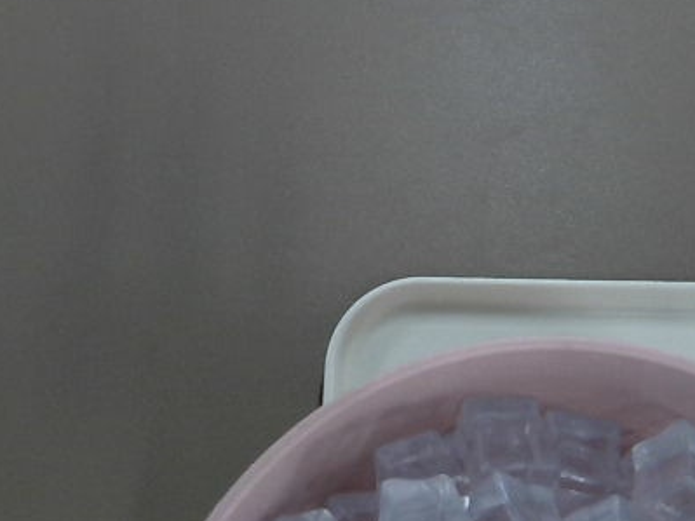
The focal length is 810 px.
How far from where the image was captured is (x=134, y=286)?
1.046ft

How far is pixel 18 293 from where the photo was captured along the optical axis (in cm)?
32.0

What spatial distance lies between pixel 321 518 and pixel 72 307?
0.490ft

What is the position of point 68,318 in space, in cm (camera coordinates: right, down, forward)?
(-10.7, 2.2, 31.6)

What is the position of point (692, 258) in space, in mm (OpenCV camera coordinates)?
(135, -1, 311)

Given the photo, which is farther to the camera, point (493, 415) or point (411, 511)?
point (493, 415)

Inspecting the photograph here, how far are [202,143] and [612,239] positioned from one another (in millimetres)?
172

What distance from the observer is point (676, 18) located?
35.0 centimetres

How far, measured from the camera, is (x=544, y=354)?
8.35 inches

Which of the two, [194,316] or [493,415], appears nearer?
[493,415]

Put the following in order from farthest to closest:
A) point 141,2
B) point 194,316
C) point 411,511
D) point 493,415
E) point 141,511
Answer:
1. point 141,2
2. point 194,316
3. point 141,511
4. point 493,415
5. point 411,511

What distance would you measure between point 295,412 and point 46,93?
6.96 inches

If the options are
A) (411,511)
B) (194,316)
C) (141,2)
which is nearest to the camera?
(411,511)

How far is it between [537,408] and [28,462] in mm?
186

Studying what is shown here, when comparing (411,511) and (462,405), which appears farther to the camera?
(462,405)

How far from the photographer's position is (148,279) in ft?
1.049

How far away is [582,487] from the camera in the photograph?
21.9 centimetres

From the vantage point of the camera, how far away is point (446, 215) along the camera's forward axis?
0.323 m

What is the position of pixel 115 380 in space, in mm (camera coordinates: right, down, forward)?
(-87, 45, 306)

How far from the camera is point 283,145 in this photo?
337 millimetres

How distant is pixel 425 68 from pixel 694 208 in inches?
4.95

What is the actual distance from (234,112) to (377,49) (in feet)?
0.224

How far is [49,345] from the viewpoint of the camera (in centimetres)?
31.2
